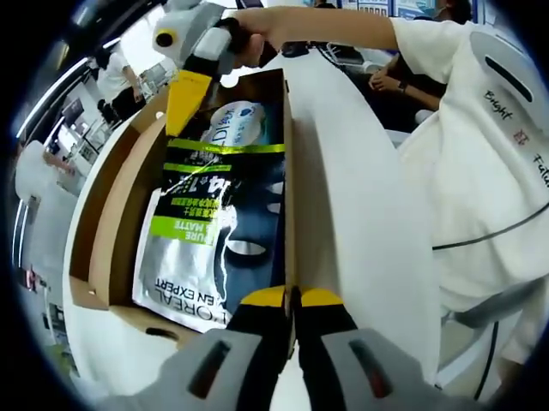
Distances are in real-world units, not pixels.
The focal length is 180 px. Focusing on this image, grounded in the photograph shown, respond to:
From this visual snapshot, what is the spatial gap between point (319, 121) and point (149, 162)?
0.24 meters

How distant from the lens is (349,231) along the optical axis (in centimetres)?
17.3

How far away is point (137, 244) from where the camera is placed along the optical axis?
0.13m

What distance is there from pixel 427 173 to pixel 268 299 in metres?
0.24

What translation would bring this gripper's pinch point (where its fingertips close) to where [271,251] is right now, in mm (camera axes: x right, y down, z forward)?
(-7, -23, -9)

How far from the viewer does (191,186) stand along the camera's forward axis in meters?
0.14

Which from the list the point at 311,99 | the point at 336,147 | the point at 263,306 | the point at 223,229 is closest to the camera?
the point at 263,306

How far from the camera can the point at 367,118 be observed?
0.25 m

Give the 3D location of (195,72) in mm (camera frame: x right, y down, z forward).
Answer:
(-70, -105, 96)

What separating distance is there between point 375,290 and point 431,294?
6.9 cm

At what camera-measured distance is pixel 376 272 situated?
0.15 metres

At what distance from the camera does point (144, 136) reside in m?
0.21

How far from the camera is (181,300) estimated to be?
10.1 cm

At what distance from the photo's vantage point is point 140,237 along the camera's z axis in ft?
0.42

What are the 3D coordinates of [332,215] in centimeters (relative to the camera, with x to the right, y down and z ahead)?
(4.7, 0.7, 18.4)

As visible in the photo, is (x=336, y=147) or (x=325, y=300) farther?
(x=336, y=147)

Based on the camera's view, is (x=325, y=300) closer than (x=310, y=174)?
Yes

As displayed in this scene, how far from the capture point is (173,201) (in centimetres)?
13.8

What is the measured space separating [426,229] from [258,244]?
0.587 feet

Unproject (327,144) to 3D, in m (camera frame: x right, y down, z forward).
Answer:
(0.055, -0.088, 0.231)

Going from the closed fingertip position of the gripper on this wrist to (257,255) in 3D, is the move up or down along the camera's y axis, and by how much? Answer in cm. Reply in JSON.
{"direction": "up", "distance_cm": 2.0}

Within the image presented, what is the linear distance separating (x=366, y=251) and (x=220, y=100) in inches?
10.67

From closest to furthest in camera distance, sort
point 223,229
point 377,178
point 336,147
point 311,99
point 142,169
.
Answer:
point 223,229 → point 142,169 → point 377,178 → point 336,147 → point 311,99

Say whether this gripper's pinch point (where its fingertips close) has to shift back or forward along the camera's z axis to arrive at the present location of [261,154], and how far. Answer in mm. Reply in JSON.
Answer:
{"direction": "forward", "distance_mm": 28}

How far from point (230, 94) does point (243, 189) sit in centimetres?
17.3

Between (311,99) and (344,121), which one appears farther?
(311,99)

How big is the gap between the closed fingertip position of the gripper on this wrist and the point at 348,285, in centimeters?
6.8
